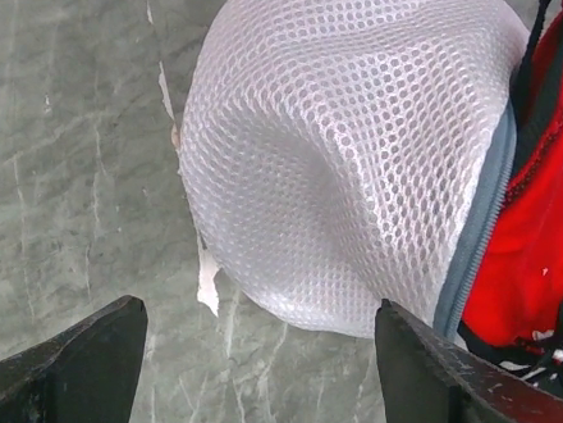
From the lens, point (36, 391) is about 8.3 cm away.
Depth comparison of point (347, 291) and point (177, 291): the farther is point (177, 291).
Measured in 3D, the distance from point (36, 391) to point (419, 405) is 6.5 cm.
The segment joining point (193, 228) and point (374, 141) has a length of 11.5 cm.
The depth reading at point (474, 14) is 18.2 cm.
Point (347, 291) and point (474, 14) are 10.0 cm apart.
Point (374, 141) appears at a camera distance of 15.9 cm.
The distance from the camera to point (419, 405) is 9.9 cm.
